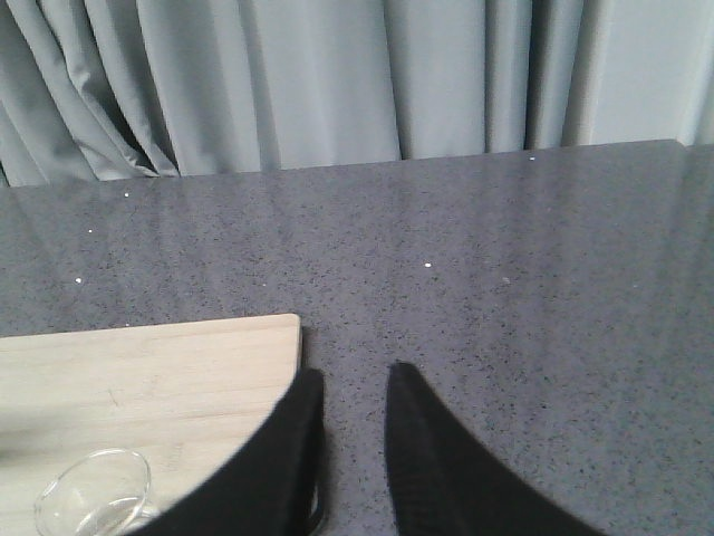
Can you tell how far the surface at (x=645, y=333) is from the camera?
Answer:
It's roughly 420 millimetres from the lens.
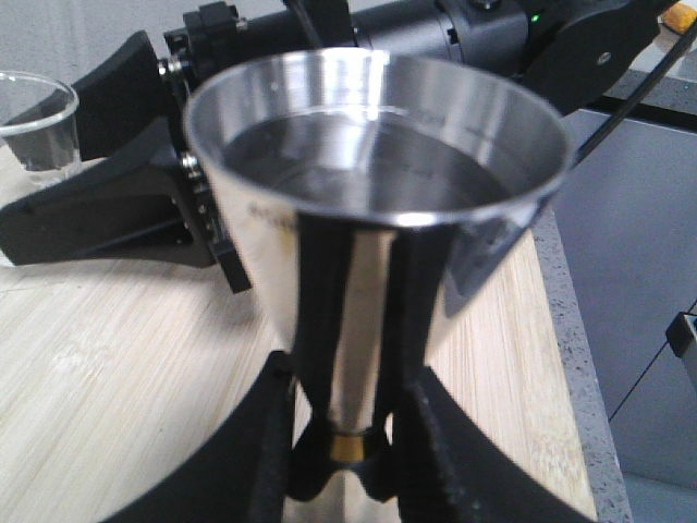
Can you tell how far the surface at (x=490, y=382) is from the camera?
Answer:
It's roughly 215 millimetres from the lens.
